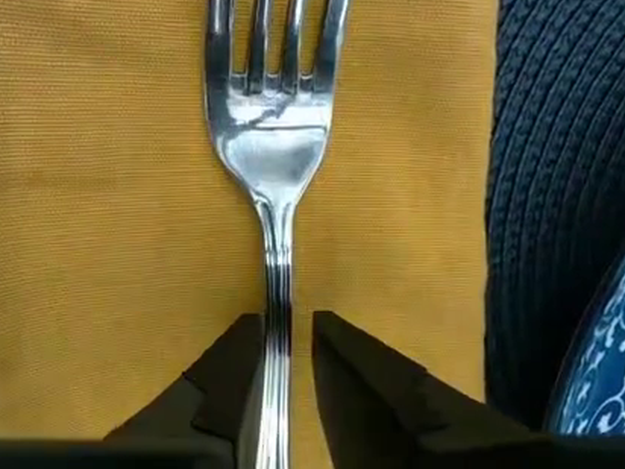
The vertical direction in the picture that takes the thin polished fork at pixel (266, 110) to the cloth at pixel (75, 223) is down.
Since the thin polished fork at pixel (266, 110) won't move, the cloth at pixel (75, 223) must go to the right in the image to meet it.
